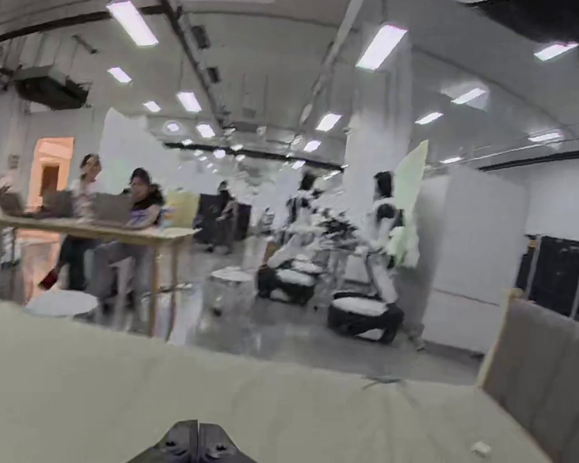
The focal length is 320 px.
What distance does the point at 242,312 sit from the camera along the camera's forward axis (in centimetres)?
296.9

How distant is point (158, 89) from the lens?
25.922ft

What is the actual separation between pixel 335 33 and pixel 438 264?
5.231 m

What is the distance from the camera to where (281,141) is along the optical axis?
28.618 ft

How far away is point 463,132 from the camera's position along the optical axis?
788.1cm

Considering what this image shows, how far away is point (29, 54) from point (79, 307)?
7.619 metres

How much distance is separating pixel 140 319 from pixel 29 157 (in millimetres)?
6527

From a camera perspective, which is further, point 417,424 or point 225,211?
point 225,211

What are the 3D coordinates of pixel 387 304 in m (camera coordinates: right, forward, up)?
(0.930, 2.882, -0.641)

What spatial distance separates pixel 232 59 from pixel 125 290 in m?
7.024

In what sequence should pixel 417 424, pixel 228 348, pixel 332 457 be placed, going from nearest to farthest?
pixel 332 457 → pixel 417 424 → pixel 228 348

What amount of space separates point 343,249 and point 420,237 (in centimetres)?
90.2

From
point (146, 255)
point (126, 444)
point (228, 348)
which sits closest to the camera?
point (126, 444)

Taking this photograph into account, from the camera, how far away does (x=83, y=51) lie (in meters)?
6.460

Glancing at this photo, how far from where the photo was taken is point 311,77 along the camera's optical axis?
7.684 metres

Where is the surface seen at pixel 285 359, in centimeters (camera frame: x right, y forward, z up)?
(-0.6, 208.7, -86.9)

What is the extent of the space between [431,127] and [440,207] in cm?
597.0

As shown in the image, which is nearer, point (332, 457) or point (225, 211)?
point (332, 457)

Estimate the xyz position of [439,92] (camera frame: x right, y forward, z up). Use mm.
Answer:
(3584, 6677, 3245)

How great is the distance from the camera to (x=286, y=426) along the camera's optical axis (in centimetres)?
60.7

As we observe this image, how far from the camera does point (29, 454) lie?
298 millimetres

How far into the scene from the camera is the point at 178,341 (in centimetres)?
201.4

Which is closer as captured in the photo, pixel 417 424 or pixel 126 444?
pixel 126 444
